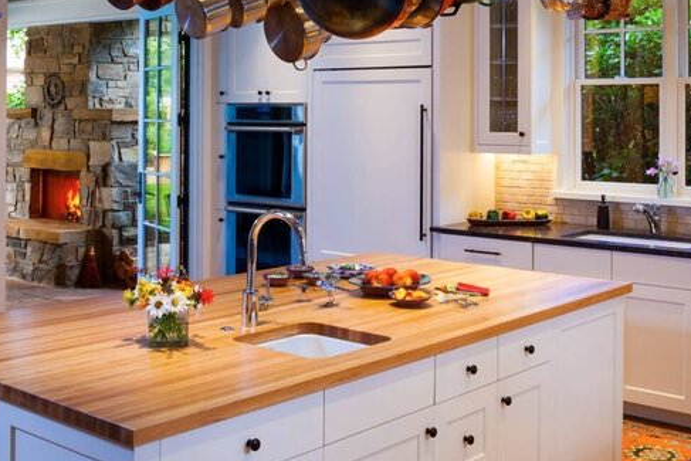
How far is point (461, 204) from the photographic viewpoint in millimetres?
5732

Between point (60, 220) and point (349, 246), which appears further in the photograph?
point (60, 220)

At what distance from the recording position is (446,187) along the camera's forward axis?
556 cm

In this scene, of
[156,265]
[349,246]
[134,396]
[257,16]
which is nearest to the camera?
[134,396]

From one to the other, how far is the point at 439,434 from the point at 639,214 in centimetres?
310

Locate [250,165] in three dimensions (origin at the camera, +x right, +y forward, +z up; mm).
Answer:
(-593, 6166, 406)

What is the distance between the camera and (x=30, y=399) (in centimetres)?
223

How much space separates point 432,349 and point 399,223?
8.99 ft

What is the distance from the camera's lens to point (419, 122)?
543cm

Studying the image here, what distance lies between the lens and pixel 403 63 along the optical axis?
5.46 m

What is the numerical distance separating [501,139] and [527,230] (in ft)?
1.74

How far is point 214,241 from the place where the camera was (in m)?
6.39

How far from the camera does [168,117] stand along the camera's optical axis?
664 cm

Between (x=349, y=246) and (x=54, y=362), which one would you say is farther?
(x=349, y=246)

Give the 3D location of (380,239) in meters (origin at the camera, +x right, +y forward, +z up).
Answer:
(0.19, 5.67, -0.05)

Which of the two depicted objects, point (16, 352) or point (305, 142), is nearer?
point (16, 352)

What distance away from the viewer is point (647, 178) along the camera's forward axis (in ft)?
18.9

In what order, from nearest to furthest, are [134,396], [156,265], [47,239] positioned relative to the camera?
[134,396], [156,265], [47,239]

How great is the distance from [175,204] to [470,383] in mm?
3734

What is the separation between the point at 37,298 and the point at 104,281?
792 millimetres

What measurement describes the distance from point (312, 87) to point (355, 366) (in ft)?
11.2

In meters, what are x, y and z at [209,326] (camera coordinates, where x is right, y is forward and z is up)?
(-0.41, 3.00, -0.29)

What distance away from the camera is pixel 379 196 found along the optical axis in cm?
563
